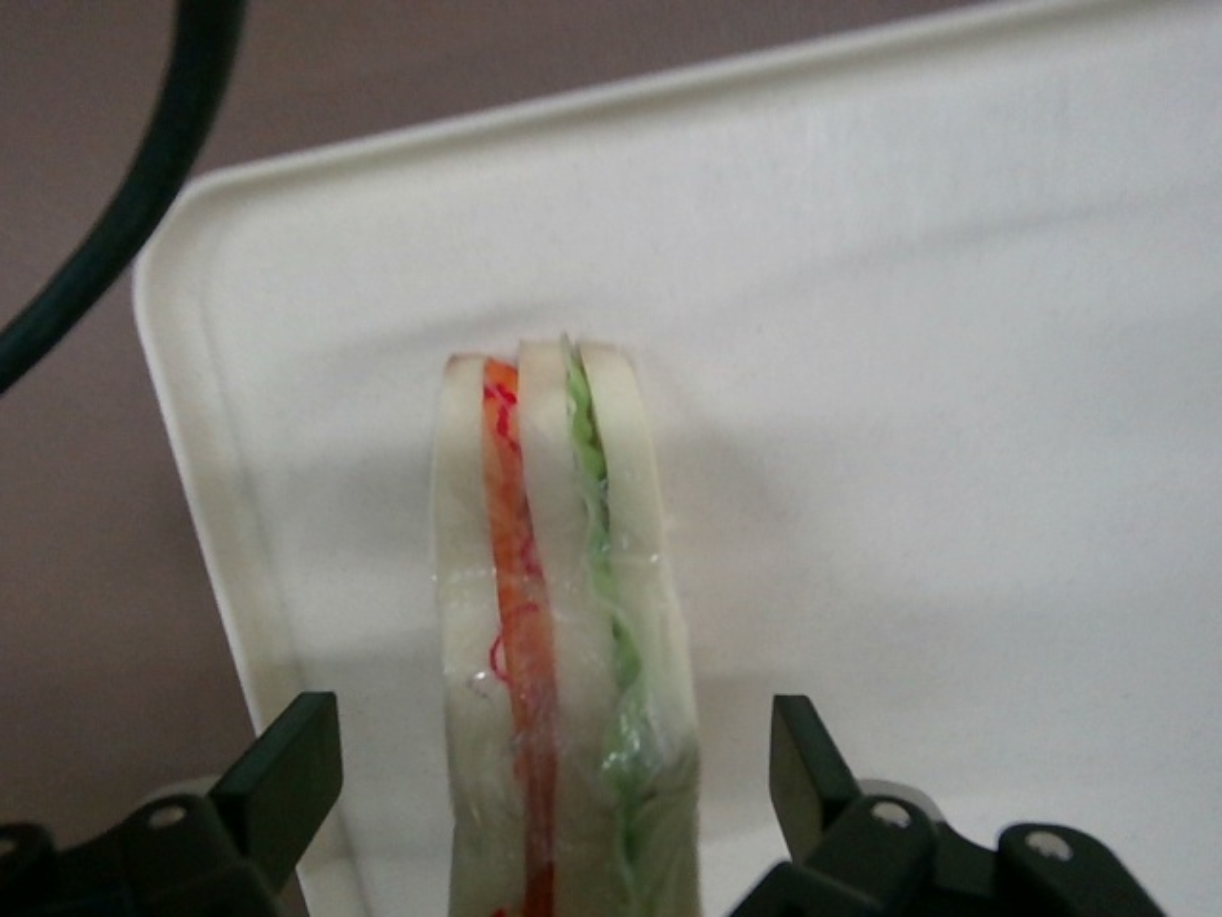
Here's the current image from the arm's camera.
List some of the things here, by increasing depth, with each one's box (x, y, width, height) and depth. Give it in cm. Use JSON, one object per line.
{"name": "wrapped sandwich", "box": [433, 342, 266, 575], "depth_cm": 14.2}
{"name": "white tray", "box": [136, 2, 1086, 915], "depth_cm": 18.5}

